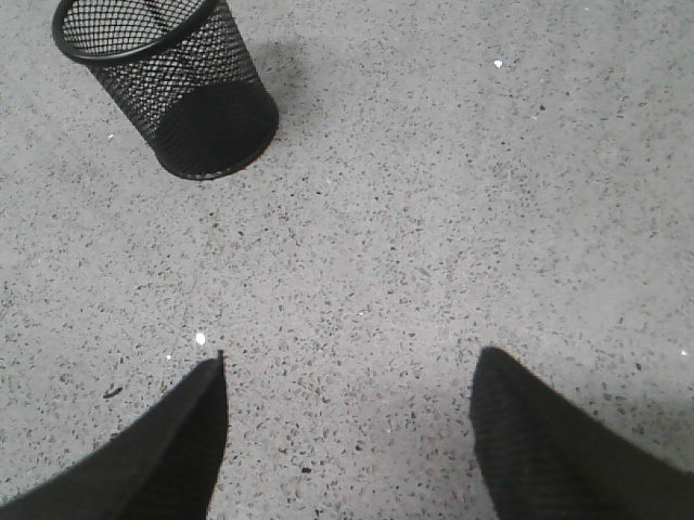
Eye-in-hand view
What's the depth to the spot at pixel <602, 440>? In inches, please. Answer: It's 3.0 in away.
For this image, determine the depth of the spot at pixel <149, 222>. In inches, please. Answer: Looks like 12.3 in.
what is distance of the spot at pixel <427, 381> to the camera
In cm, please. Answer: It's about 23.6 cm away.
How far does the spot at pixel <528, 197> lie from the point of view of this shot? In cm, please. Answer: Around 27.3 cm.
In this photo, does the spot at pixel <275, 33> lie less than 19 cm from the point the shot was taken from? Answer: no
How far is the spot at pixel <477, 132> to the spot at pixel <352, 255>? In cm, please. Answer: Looks like 10.2 cm.
